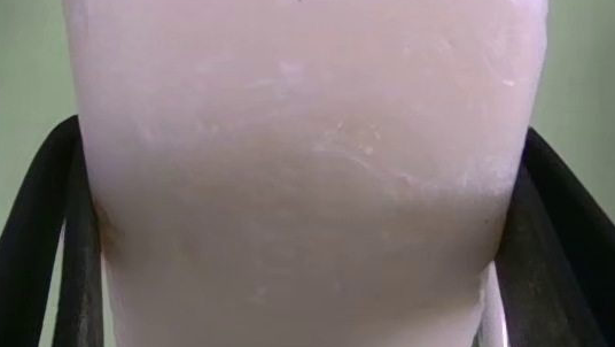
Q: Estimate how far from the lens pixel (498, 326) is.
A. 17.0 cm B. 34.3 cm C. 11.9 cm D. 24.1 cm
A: B
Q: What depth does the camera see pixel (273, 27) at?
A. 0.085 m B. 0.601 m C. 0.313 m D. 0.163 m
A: A
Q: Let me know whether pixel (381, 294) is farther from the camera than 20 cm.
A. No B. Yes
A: A
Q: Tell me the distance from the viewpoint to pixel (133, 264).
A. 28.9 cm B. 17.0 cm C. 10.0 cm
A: C
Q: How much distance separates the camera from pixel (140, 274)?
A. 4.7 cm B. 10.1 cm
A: B
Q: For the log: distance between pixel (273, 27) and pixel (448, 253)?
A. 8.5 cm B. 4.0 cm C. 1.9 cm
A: B
